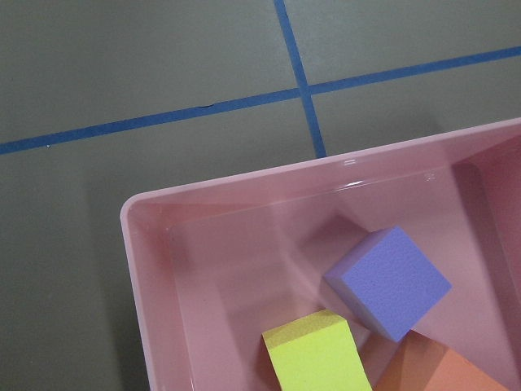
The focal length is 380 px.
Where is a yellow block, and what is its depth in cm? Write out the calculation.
Position in the image: (313, 354)
Endpoints: (276, 375), (355, 347)
Span in pixels = √((355 - 276)² + (375 - 347)²) = 84 px
Actual span ≈ 6.0 cm
Depth = focal length · actual span / span in pixels = 380 · 6.0 / 84 = 27.1 cm
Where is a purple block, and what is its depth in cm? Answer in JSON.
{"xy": [386, 280], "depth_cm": 28.4}
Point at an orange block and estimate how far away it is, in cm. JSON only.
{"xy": [424, 364], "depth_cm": 28.8}
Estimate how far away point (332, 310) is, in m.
0.336
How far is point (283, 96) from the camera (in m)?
0.369
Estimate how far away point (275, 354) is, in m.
0.269
